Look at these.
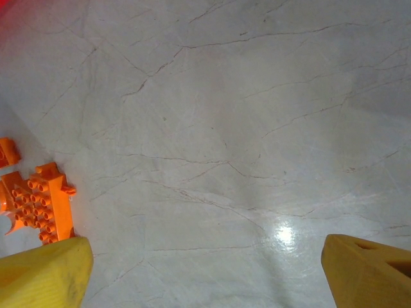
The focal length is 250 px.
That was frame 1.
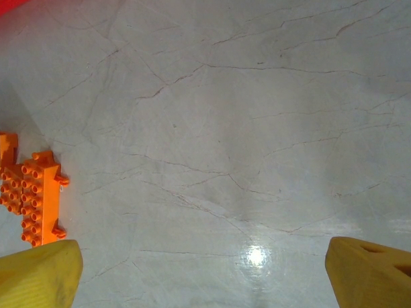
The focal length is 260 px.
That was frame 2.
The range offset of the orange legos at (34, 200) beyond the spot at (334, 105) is 94 mm.
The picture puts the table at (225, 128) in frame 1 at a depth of 177 mm.
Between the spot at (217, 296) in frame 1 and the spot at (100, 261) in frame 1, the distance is 142 mm.
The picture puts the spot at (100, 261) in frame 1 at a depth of 282 mm.
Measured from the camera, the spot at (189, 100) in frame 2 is 210 mm away.
